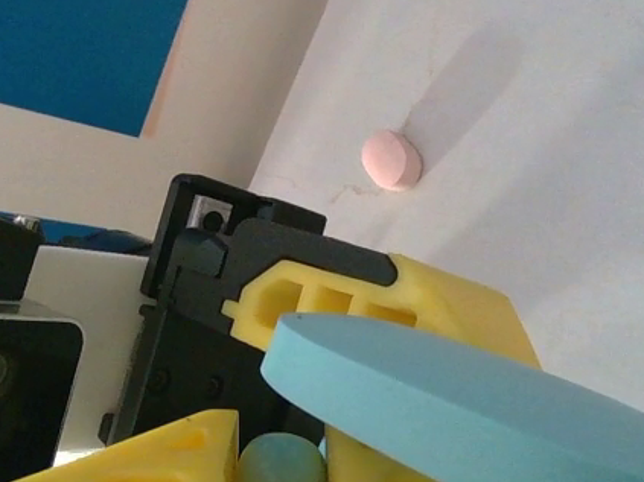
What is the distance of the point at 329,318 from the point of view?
86mm

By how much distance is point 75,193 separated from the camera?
0.669m

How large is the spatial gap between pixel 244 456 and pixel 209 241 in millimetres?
58

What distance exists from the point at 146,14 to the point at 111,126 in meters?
0.130

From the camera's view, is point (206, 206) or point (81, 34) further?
point (81, 34)

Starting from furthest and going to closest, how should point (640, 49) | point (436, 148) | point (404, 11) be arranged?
point (404, 11), point (436, 148), point (640, 49)

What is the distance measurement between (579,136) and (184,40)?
0.428m

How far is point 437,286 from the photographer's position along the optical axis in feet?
0.361

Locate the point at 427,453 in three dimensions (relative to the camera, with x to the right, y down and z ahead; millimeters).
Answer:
(10, 21, 61)

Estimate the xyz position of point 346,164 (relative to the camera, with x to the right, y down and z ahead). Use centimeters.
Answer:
(2.3, -7.4, 58.2)

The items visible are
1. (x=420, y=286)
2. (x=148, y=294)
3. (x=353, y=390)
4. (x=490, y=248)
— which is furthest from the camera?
(x=490, y=248)

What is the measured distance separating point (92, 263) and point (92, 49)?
53.3 cm

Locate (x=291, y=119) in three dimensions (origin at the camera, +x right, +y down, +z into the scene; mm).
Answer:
(-35, -137, 665)

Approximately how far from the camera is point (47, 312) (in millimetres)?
119

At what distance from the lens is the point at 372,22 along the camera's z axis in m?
0.582

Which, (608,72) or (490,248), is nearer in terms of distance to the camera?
(608,72)

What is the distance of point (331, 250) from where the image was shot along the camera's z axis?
117 millimetres

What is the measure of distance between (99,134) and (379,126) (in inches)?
12.51

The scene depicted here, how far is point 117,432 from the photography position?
14.0 cm

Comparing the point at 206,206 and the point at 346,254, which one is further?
the point at 206,206

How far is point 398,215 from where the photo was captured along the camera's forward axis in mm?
521

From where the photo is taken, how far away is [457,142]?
48.2cm

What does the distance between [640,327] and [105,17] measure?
0.544 m
